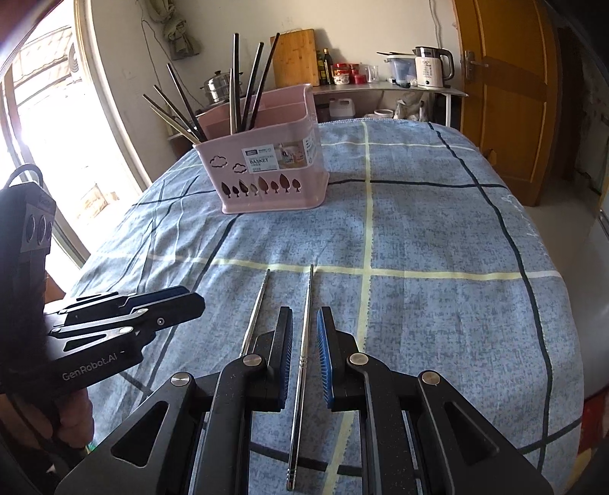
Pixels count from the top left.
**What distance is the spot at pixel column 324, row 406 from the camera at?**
13 centimetres.

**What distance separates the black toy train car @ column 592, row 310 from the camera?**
This photo doesn't show any black toy train car.

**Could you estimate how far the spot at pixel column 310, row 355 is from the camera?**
16 centimetres.

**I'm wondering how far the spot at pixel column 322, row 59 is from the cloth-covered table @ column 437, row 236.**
154 centimetres.

